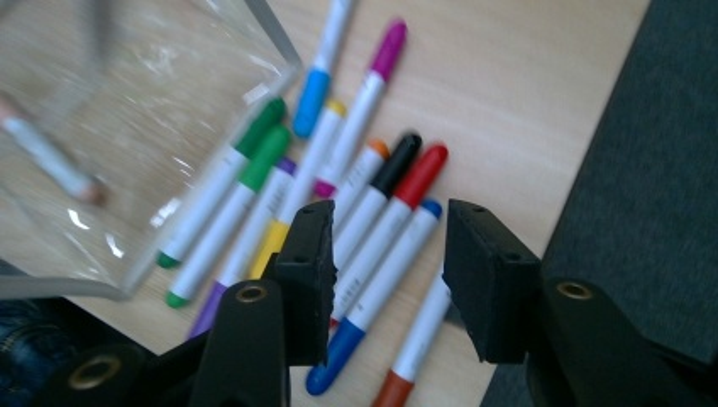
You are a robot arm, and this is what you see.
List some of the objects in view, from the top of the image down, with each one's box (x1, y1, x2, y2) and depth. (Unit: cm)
1. clear plastic case: [0, 0, 301, 298]; 27.1 cm
2. blue marker: [293, 0, 354, 137]; 24.5 cm
3. pink marker: [315, 19, 406, 198]; 25.0 cm
4. green marker: [156, 98, 286, 268]; 23.7 cm
5. green marker: [166, 125, 291, 309]; 23.5 cm
6. orange marker: [318, 139, 389, 232]; 23.6 cm
7. red marker: [332, 142, 449, 321]; 23.0 cm
8. purple marker: [188, 158, 295, 337]; 23.1 cm
9. blue marker: [305, 200, 442, 395]; 21.6 cm
10. yellow marker: [247, 220, 290, 280]; 23.0 cm

